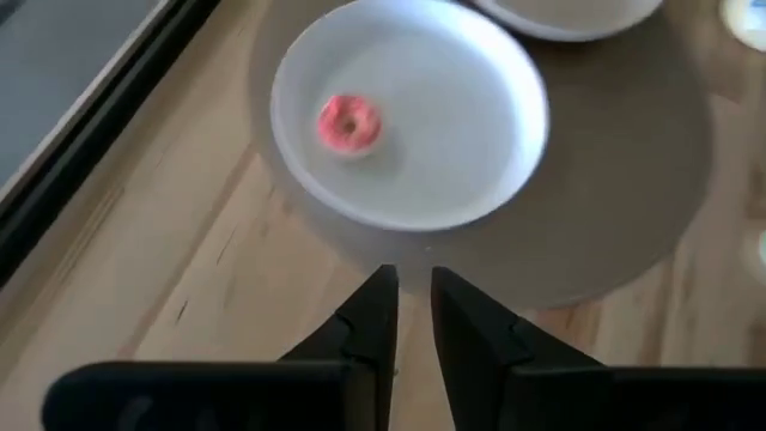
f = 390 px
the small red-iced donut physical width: 4 cm
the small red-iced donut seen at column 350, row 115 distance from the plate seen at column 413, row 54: 9 cm
